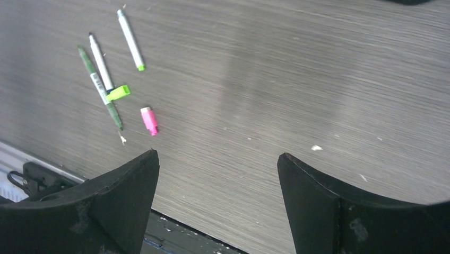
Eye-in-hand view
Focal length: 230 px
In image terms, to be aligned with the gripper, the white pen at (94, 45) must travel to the right.
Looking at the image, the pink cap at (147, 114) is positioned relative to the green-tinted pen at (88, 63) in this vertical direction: down.
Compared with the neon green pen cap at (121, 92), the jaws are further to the right in the image.
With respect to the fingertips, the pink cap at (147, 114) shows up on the left side of the frame.
